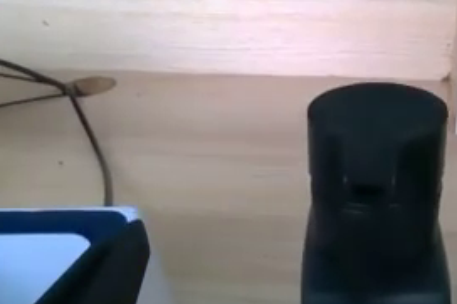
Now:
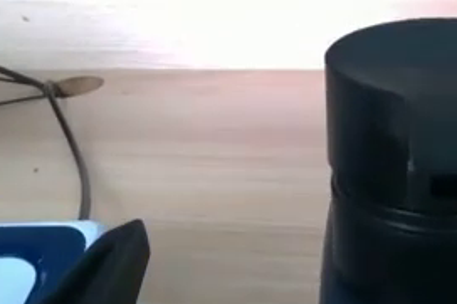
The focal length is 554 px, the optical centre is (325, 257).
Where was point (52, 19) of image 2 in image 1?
[71, 24]
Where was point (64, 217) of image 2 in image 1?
[97, 204]
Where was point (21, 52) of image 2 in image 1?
[40, 54]
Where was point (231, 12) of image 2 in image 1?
[233, 23]
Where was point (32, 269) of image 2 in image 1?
[87, 242]
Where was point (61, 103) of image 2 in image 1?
[80, 102]
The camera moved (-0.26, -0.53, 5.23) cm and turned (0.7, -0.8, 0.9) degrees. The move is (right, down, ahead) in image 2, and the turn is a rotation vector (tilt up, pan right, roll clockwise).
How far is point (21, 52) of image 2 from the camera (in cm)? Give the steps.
Match in image 1: (40, 54)
Lens distortion: small
Without the rotation = (40, 54) rotated by (-0.7, 0.8, -0.9) degrees = (48, 67)
Parallax in x = 48 - 21 = 27 px
Pixels from centre = 48 - 325 = -277 px
Depth = (focal length * move right - pixels from centre * move ahead) / parallax = (554 * (-0.26) - (-277) * 5.23) / 27 = (-144.04 - (-1448.71)) / 27 = 1304.67 / 27 = 48.3 cm
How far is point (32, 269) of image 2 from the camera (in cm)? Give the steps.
Match in image 1: (87, 242)
Lens distortion: small
Without the rotation = (87, 242) rotated by (-0.7, 0.8, -0.9) degrees = (96, 252)
Parallax in x = 96 - 32 = 64 px
Pixels from centre = 96 - 325 = -229 px
Depth = (focal length * move right - pixels from centre * move ahead) / parallax = (554 * (-0.26) - (-229) * 5.23) / 64 = (-144.04 - (-1197.67)) / 64 = 1053.63 / 64 = 16.5 cm
